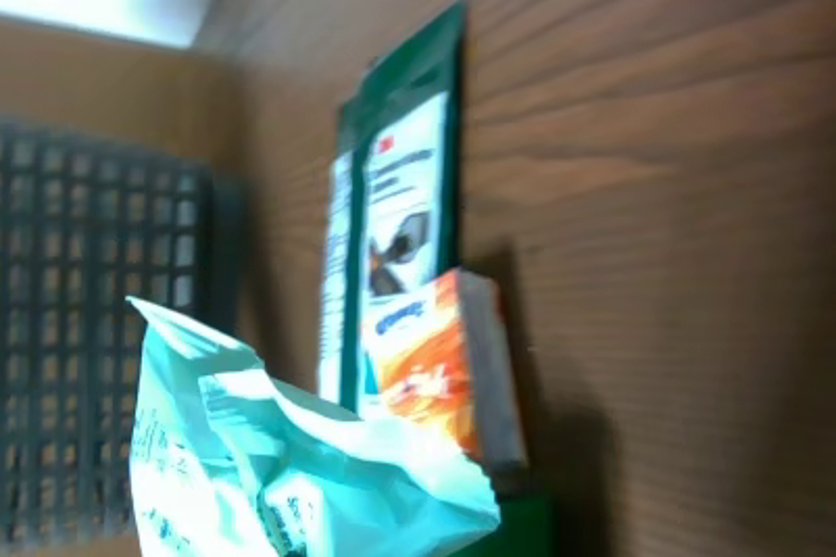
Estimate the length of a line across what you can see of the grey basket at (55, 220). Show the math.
True span ≈ 34.9 cm
Opposite edges: (61, 543), (67, 134)
Span in the image = √((67 − 61)² + (543 − 134)²) = 409 px
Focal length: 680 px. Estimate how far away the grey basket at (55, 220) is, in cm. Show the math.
Distance = focal length × true span ÷ span in the image = 680 × 34.9 ÷ 409 = 58.0 cm
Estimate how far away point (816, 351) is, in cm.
15.1
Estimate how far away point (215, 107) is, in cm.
76.8
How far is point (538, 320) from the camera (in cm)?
23.9
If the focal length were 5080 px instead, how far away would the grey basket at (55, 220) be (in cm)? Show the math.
Distance = focal length × true span ÷ span in the image = 5080 × 34.9 ÷ 409 = 433.5 cm
